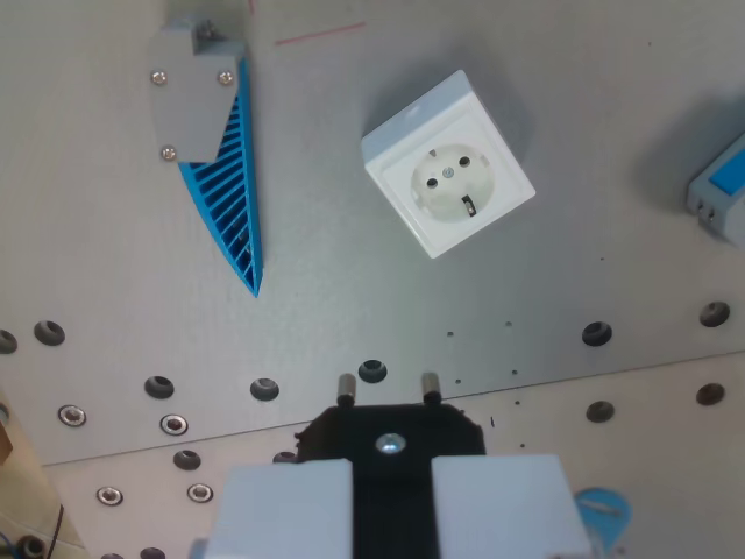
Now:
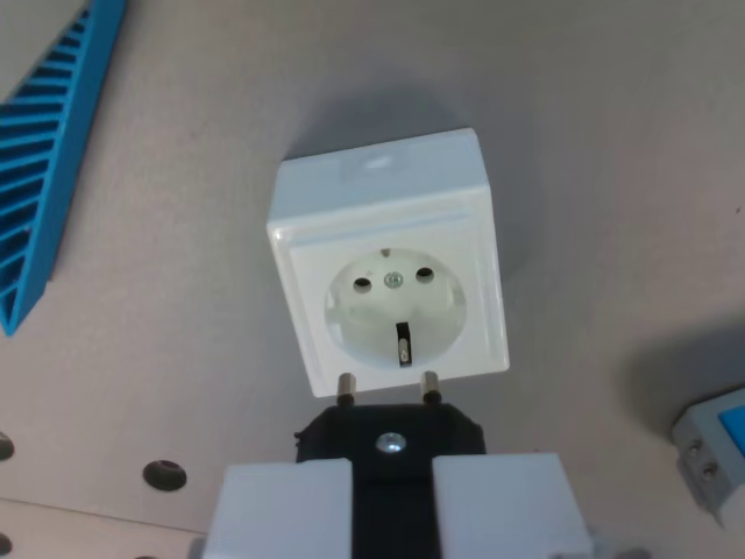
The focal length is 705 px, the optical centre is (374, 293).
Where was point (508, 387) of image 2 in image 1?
[559, 221]
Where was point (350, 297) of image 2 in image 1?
[428, 193]
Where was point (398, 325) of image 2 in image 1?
[462, 198]
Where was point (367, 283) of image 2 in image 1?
[434, 181]
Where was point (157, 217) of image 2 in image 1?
[306, 201]
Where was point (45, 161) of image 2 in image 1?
[243, 187]
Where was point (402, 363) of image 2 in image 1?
[471, 215]
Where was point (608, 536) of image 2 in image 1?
[684, 302]
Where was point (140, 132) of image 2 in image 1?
[280, 155]
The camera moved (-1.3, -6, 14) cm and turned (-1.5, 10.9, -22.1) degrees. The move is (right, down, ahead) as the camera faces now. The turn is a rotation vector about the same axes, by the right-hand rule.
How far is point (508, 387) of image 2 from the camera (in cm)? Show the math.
Match in image 1: (559, 221)
Lens distortion: small
With the camera's turn undone = (559, 221) rotated by (1.5, -10.9, 22.1) degrees = (441, 253)
Shift in y = 253 - 387 = -134 px
Pixels from centre = 253 - 293 = -40 px
Depth = (focal length * move down - pixels from centre * move ahead) / shift = (705 * (-6) - (-40) * 14) / (-134) = (-4230 - (-560)) / (-134) = -3670 / (-134) = 27.4 cm
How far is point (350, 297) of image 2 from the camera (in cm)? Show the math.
Match in image 1: (428, 193)
Lens distortion: small
With the camera's turn undone = (428, 193) rotated by (1.5, -10.9, 22.1) degrees = (334, 177)
Shift in y = 177 - 297 = -120 px
Pixels from centre = 177 - 293 = -116 px
Depth = (focal length * move down - pixels from centre * move ahead) / shift = (705 * (-6) - (-116) * 14) / (-120) = (-4230 - (-1624)) / (-120) = -2606 / (-120) = 21.7 cm
